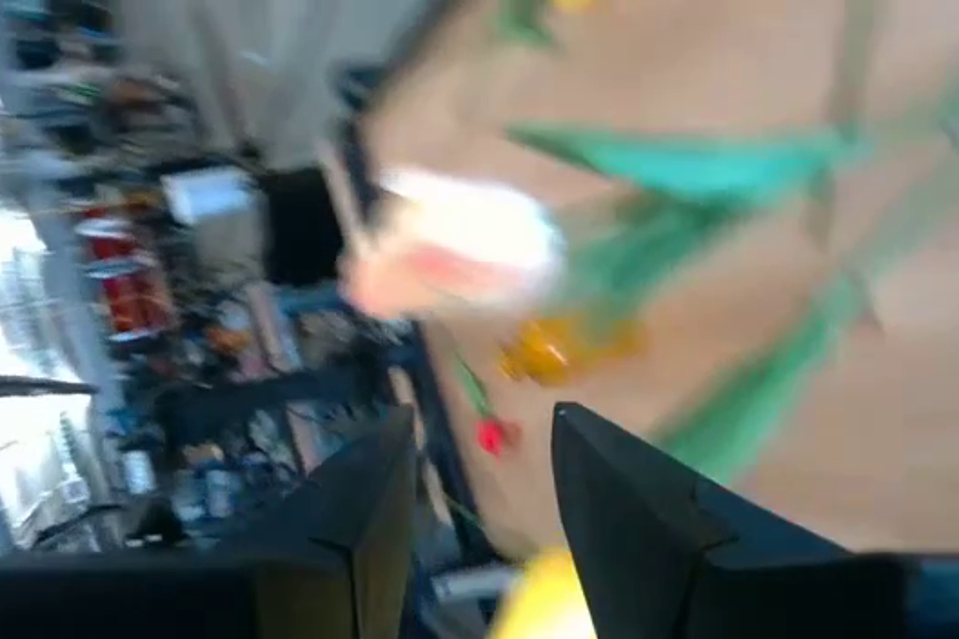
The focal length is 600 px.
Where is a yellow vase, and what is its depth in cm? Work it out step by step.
Pixel: (556, 351)
Edge pixels: (501, 359), (642, 335)
Span in the image = sqrt((642 - 501)^2 + (359 - 335)^2) = 143 px
Physical span ≈ 13.2 cm
Depth = focal length * physical span / span in the image = 600 * 13.2 / 143 = 55.4 cm
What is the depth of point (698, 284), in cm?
47.7
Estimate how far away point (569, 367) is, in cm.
51.3
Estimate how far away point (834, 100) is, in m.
0.356
